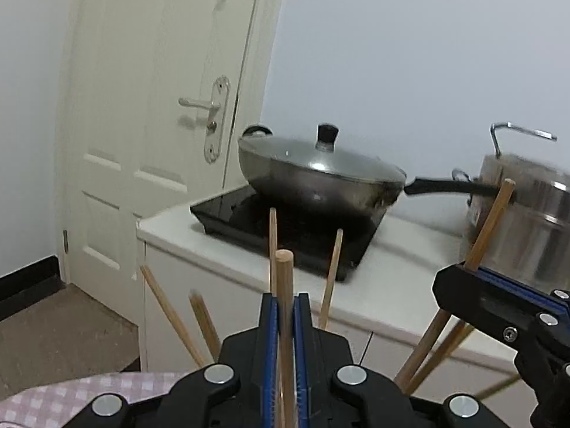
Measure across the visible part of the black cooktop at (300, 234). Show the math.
Real size ≈ 27.7 cm
Edges: (192, 212), (366, 248)
Apparent size = √((366 - 192)² + (248 - 212)²) = 178 px
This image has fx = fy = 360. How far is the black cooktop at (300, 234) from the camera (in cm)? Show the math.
Depth = focal length × real size / apparent size = 360 × 27.7 / 178 = 56.0 cm
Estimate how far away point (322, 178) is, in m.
0.534
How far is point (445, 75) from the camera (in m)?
0.756
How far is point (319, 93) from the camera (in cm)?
88.5
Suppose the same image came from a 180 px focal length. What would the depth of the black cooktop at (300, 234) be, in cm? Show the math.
Depth = focal length × real size / apparent size = 180 × 27.7 / 178 = 28.0 cm
